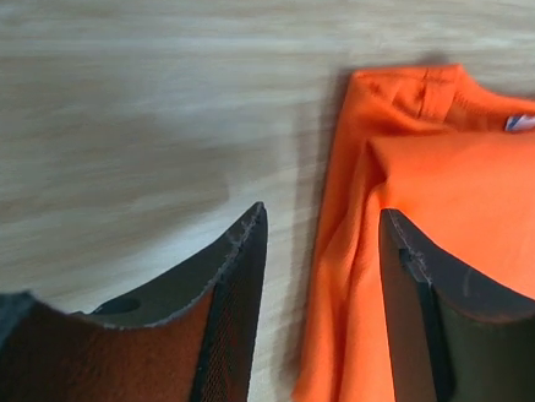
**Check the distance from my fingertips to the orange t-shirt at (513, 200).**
0.123 m

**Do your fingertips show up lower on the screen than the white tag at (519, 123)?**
Yep

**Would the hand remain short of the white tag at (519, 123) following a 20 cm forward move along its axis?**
Nope

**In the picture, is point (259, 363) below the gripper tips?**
Yep

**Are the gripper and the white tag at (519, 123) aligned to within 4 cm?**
Nope

